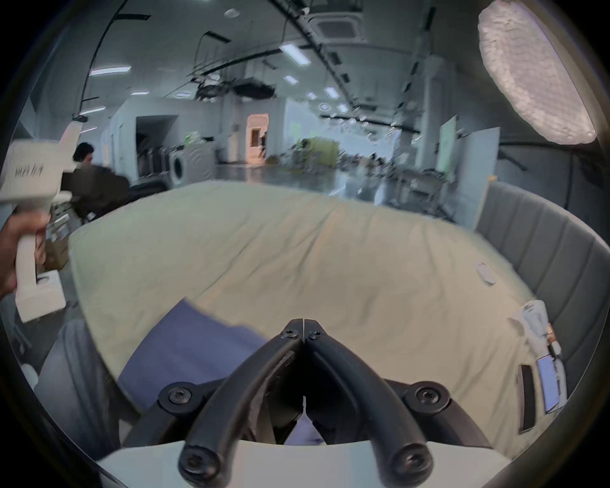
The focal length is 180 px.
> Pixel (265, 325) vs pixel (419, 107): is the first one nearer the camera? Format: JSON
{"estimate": true}
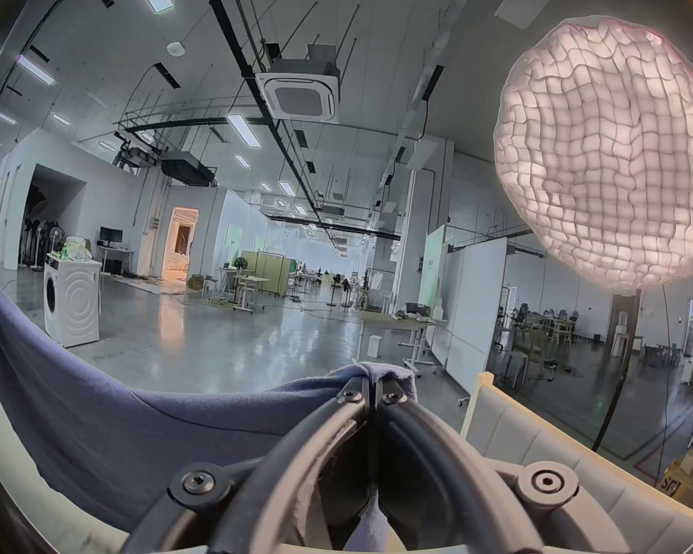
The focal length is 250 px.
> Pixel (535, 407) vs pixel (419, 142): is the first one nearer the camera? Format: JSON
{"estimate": true}
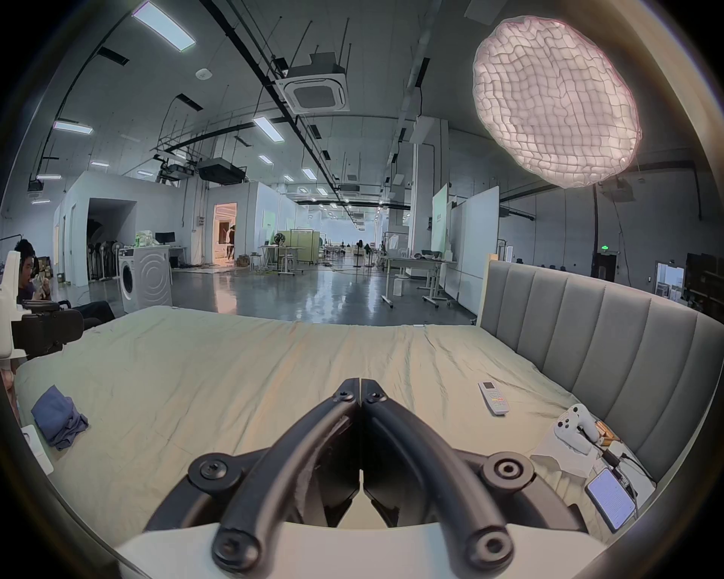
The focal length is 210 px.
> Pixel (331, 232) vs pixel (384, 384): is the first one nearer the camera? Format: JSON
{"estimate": false}
